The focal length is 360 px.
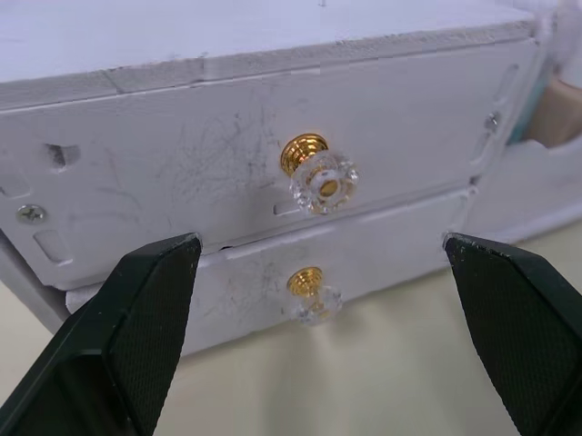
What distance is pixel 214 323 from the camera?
5.15 inches

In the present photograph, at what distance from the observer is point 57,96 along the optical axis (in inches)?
2.69

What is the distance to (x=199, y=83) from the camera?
2.98 inches

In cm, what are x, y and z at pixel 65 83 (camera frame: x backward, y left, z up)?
(-6.8, 4.3, 2.5)

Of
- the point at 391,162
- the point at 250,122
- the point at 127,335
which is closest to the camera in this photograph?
the point at 127,335

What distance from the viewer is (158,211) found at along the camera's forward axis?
92mm

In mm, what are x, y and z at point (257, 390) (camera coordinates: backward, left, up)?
(-136, 13, -67)

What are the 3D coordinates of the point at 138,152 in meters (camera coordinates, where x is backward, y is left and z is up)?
(-0.080, 0.034, 0.014)

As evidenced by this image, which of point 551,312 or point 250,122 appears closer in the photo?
point 551,312

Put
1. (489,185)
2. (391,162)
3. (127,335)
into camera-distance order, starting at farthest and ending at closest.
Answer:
(489,185) → (391,162) → (127,335)

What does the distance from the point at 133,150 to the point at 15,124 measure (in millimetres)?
22

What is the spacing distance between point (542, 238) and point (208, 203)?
0.182 metres

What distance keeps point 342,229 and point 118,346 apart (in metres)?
0.080

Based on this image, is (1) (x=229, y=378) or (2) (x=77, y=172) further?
(1) (x=229, y=378)

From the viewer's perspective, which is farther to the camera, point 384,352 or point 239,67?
point 384,352

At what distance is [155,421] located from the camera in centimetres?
6.8

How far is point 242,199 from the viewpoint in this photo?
9.8cm

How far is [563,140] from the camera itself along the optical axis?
147mm

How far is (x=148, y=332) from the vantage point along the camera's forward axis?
0.220 ft

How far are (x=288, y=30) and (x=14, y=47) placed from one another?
60 mm

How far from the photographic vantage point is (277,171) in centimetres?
9.6

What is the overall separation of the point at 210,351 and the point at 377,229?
8.4cm
